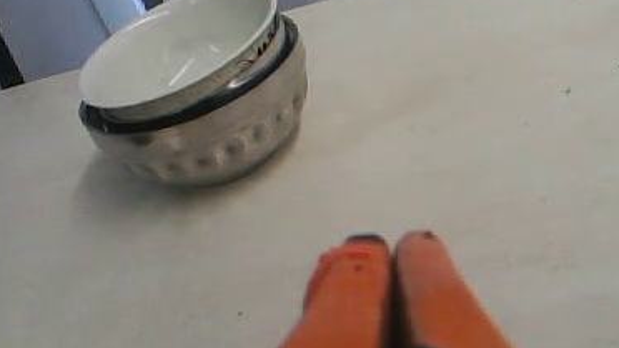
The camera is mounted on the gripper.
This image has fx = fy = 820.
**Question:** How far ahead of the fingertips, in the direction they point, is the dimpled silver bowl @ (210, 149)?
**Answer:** I'd say 31.7 cm.

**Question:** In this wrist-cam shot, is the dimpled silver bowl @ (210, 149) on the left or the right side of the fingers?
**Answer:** Looks like left.

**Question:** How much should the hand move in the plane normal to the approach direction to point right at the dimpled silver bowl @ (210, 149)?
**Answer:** Go 9.8 cm to the left and 13.0 cm down.

